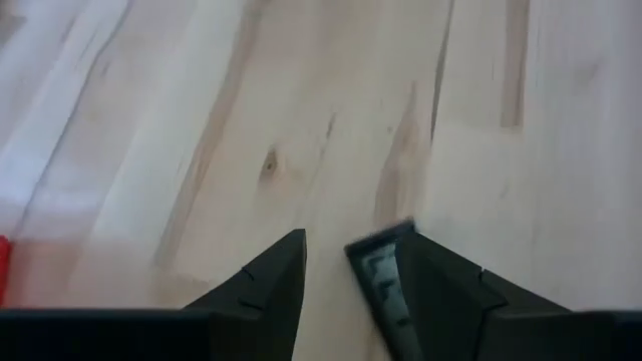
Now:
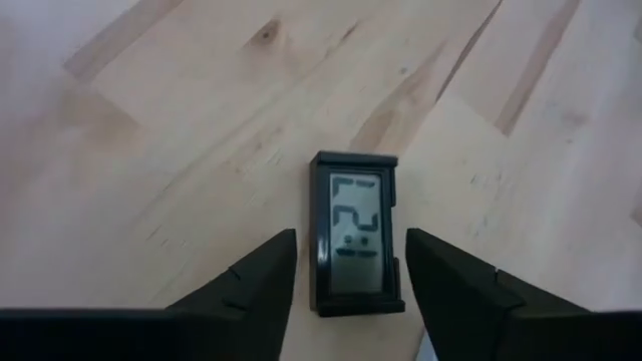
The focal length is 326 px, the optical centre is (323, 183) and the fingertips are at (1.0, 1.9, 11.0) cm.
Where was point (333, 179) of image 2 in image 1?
[368, 262]
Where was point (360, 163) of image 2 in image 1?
[383, 239]
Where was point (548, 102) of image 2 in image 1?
[549, 72]
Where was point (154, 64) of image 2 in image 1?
[205, 232]
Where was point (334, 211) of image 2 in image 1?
[380, 288]
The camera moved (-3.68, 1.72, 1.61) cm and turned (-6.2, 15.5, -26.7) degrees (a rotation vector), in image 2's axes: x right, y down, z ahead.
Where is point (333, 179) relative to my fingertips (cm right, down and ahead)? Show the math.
Match in image 1: (368, 262)
Lens distortion: small
Corrected for the turn = (368, 262) rotated by (6.2, -15.5, 26.7) degrees = (250, 219)
Parallax in x = 250 - 333 = -83 px
Pixels from centre = 250 - 323 = -73 px
Depth = (focal length · move right - pixels from centre · move ahead) / parallax = (326 · (-3.68) - (-73) · 1.61) / (-83) = (-1199.68 - (-117.53)) / (-83) = -1082.15 / (-83) = 13.0 cm
Right of the camera = (x - centre x) · depth / focal length = (333 - 323) · 13.0 / 326 = 0.4 cm
Down from the camera = (y - centre y) · depth / focal length = (179 - 183) · 13.0 / 326 = -0.2 cm
From the fingertips = (right, down, depth) - fingertips = (0.4, -0.2, 13.0) - (1.0, 1.9, 11.0) = (-0.6, -2.1, 2.0) cm
Between the fingers? no
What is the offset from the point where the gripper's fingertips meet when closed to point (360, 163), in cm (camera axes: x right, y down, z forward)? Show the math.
Match in image 1: (383, 239)
Lens distortion: small
Corrected for the turn = (383, 239) rotated by (6.2, -15.5, 26.7) degrees = (274, 205)
Parallax in x = 274 - 360 = -86 px
Pixels from centre = 274 - 323 = -49 px
Depth = (focal length · move right - pixels from centre · move ahead) / parallax = (326 · (-3.68) - (-49) · 1.61) / (-86) = (-1199.68 - (-78.89)) / (-86) = -1120.79 / (-86) = 13.0 cm
Right of the camera = (x - centre x) · depth / focal length = (360 - 323) · 13.0 / 326 = 1.5 cm
Down from the camera = (y - centre y) · depth / focal length = (163 - 183) · 13.0 / 326 = -0.8 cm
From the fingertips = (right, down, depth) - fingertips = (1.5, -0.8, 13.0) - (1.0, 1.9, 11.0) = (0.5, -2.7, 2.0) cm
Between the fingers? no
